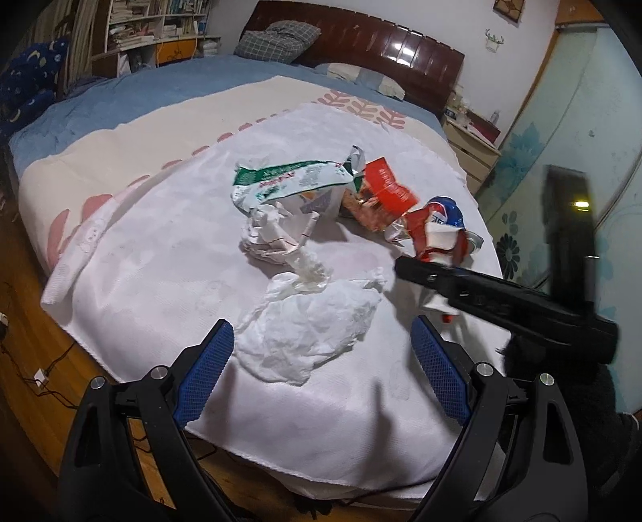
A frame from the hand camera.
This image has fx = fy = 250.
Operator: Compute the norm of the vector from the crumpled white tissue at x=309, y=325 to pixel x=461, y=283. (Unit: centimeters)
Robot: 9.6
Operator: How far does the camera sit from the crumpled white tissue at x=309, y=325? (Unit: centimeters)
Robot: 15.3
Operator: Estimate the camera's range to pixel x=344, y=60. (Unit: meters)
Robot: 1.422
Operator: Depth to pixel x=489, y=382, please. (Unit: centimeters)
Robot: 6.0
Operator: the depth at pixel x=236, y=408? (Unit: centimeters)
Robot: 12.4
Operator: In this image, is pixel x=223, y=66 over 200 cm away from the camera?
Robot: no
